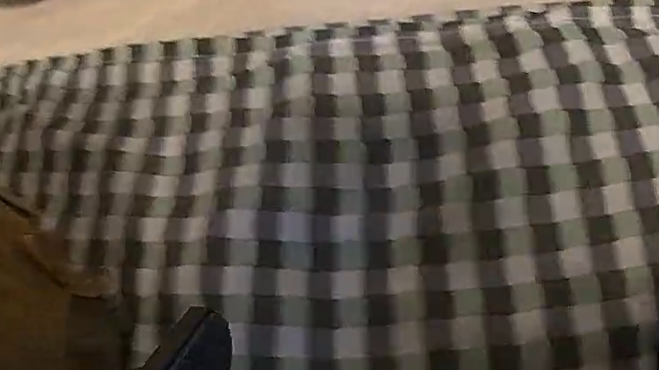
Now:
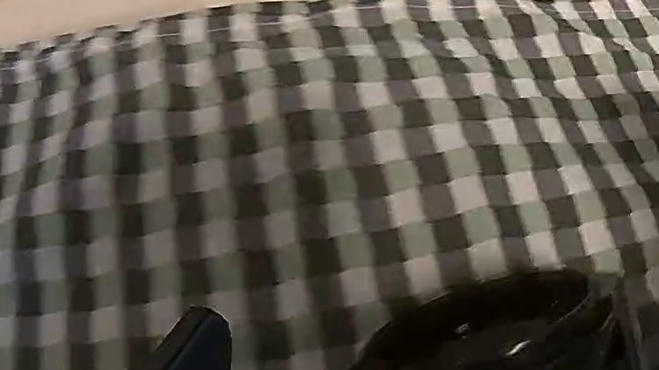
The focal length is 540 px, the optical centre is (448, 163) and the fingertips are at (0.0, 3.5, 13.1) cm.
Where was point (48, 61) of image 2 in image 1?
[458, 33]
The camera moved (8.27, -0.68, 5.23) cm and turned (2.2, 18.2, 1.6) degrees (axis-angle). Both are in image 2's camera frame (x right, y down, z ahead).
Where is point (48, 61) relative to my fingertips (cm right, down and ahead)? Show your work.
In image 1: (458, 33)
Lens distortion: too large to triangulate
Estimated depth ~ 16.0 cm
Right of the camera ~ -15.1 cm
Down from the camera ~ -3.8 cm
From the fingertips = (right, down, depth) - fingertips = (-15.1, -3.8, 16.0) - (0.0, 3.5, 13.1) = (-15.1, -7.3, 2.9) cm
Would the fingertips close on that exact spot? no
